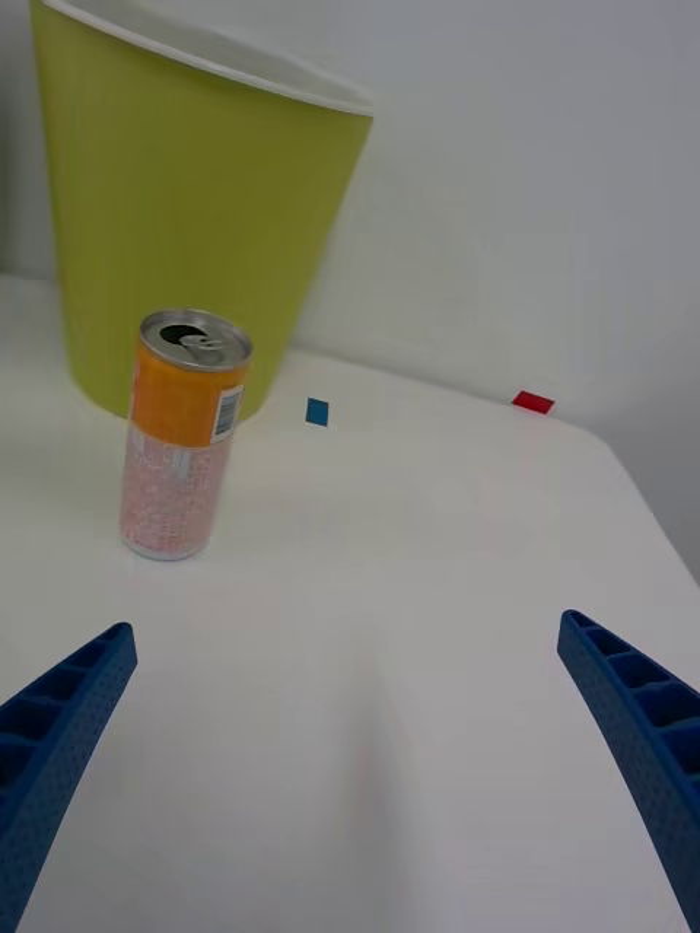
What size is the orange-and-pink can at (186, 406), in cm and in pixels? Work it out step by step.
Real size ≈ 13.8 cm
Edges: (165, 558), (200, 311)
Apparent size = √((200 - 165)² + (558 - 311)²) = 249 px
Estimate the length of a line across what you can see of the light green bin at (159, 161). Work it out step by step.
Real size ≈ 17.3 cm
Edges: (53, 207), (337, 207)
Apparent size = 337 - 53 = 284 px
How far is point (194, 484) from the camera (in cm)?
29.2
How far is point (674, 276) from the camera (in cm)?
52.7
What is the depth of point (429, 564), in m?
0.40
